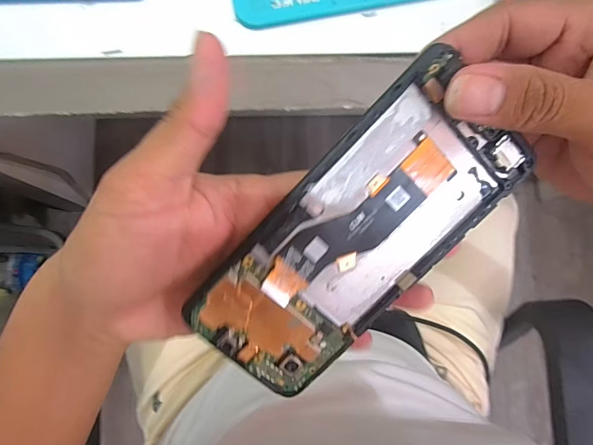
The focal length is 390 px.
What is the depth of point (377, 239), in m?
0.168
